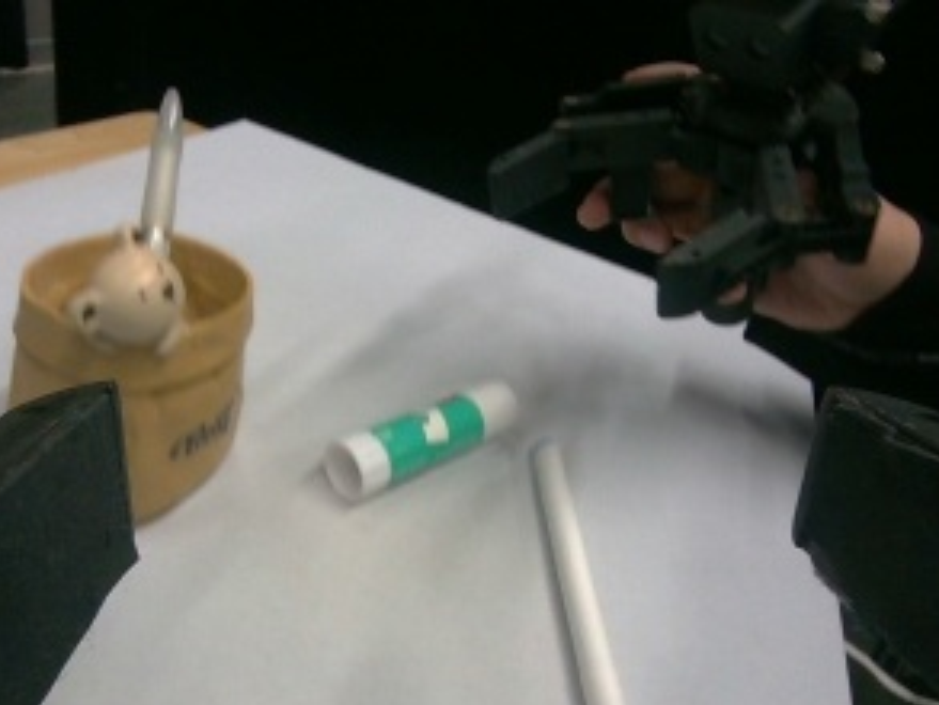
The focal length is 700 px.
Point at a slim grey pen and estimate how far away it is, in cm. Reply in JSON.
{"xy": [165, 161], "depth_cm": 25.4}
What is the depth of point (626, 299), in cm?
50.4
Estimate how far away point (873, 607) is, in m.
0.076
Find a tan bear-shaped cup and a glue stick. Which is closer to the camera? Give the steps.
Tan bear-shaped cup: at (177, 382), depth ≈ 22.0 cm
Glue stick: at (376, 456), depth ≈ 27.3 cm
Depths: 22.0 < 27.3
Closer to the camera: tan bear-shaped cup
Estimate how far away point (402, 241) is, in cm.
49.5
